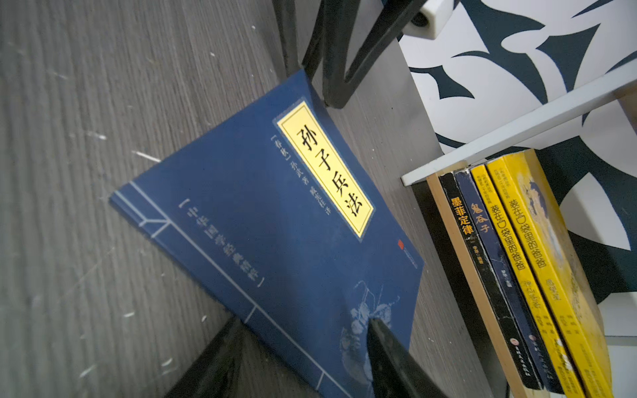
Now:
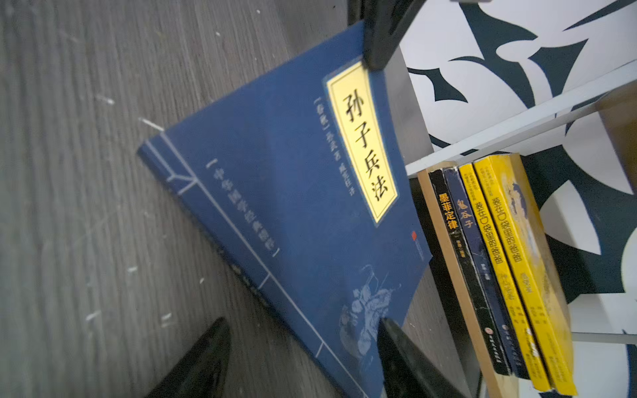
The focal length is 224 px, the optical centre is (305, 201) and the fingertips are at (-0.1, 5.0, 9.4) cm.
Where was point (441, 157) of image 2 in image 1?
[452, 159]
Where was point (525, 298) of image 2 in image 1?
[553, 307]
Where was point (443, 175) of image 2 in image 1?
[454, 178]
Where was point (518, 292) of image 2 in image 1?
[545, 299]
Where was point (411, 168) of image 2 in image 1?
[419, 173]
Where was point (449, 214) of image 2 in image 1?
[463, 219]
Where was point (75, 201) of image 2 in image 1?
[67, 248]
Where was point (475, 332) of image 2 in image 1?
[499, 343]
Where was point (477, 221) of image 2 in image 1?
[494, 225]
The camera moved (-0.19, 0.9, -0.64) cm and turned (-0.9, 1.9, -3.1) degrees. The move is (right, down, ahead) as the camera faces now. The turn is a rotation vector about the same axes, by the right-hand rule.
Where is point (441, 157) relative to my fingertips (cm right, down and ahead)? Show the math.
Match in image 1: (452, 159)
Lens distortion: small
Without the rotation = (452, 159) rotated by (0.9, -1.9, 3.1) degrees = (444, 164)
Shift in y = 164 − 157 = 7 px, too small to triangulate
Depth ≈ 24.1 cm
Right of the camera ≈ 14.7 cm
Down from the camera ≈ -4.5 cm
Offset = (right, down, depth) − fingertips = (14.7, -4.5, 24.1) − (-0.1, 5.0, 9.4) = (14.8, -9.5, 14.7) cm
Between the fingers? no
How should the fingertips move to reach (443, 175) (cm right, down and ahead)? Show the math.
Match in image 1: (454, 178)
Lens distortion: small
Without the rotation = (454, 178) rotated by (0.9, -1.9, 3.1) degrees = (445, 183)
Shift in y = 183 − 175 = 8 px, too small to triangulate
Depth ≈ 24.5 cm
Right of the camera ≈ 15.2 cm
Down from the camera ≈ -2.7 cm
Offset = (right, down, depth) − fingertips = (15.2, -2.7, 24.5) − (-0.1, 5.0, 9.4) = (15.3, -7.7, 15.1) cm
Between the fingers? no
